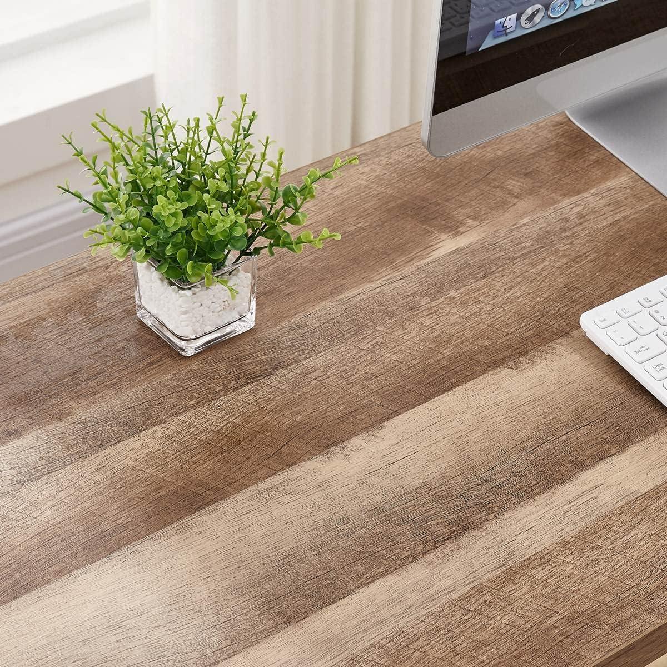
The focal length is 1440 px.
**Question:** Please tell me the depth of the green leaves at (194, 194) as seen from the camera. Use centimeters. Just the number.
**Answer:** 112

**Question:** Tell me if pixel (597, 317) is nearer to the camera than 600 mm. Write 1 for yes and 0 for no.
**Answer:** 0

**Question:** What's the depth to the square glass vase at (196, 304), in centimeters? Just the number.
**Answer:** 117

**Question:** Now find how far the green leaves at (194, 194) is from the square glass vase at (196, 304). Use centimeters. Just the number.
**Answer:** 10

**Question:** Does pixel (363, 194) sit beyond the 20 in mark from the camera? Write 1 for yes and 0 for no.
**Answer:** 1

